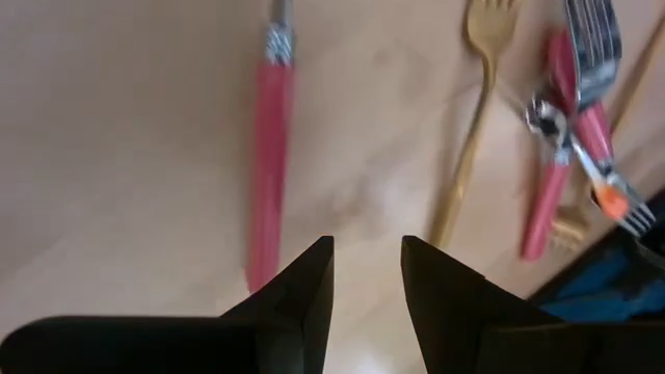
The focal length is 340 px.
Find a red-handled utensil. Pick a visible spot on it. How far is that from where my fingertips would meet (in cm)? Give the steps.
Where the fingertips would meet: at (366, 249), depth ≈ 11.0 cm
Red-handled utensil: at (271, 156), depth ≈ 12.0 cm
Ahead = object depth - fingertip depth = 12.0 - 11.0 = 1.0 cm
Right of the fingertips ≈ -3.3 cm
Down from the fingertips ≈ -3.1 cm
Total distance = sqrt(ahead^2 + right^2 + down^2) = sqrt(1.0^2 + (-3.3)^2 + (-3.1)^2) = 4.6 cm
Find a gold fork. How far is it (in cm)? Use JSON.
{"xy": [476, 126], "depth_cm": 16.2}
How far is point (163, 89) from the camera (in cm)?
10.0
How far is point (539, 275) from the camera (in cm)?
28.9
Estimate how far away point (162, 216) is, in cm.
11.9
